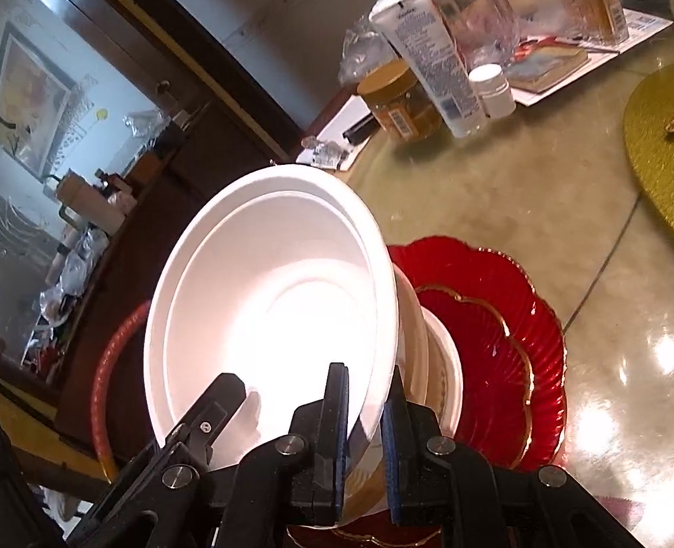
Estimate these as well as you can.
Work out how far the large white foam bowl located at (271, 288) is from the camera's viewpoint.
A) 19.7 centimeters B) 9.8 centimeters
A
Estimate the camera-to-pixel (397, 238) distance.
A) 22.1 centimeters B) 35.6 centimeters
B
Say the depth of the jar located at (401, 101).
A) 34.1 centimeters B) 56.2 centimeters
A
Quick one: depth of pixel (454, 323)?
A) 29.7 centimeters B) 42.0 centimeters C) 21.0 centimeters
C
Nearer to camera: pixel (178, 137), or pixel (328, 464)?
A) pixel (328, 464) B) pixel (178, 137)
A
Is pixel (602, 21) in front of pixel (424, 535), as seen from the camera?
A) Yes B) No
B
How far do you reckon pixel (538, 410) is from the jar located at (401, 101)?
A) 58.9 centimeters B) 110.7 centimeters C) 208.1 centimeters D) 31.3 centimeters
D
